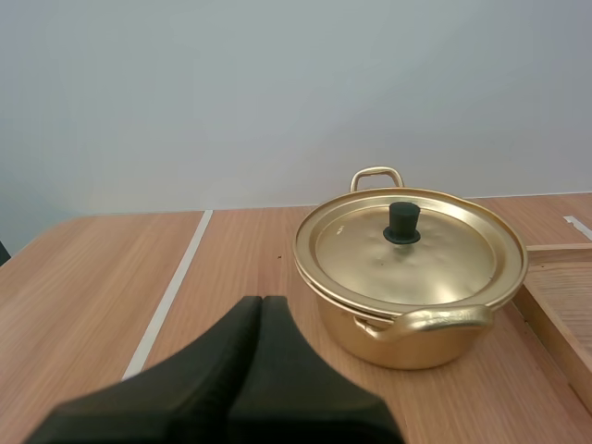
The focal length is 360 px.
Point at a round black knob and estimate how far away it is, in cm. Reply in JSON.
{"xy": [401, 231], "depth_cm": 26.5}
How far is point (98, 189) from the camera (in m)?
0.486
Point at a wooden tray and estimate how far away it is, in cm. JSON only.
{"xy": [553, 301], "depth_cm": 29.8}
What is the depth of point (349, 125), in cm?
43.2
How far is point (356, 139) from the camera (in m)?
0.441
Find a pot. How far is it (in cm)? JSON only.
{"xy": [410, 268], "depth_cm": 24.4}
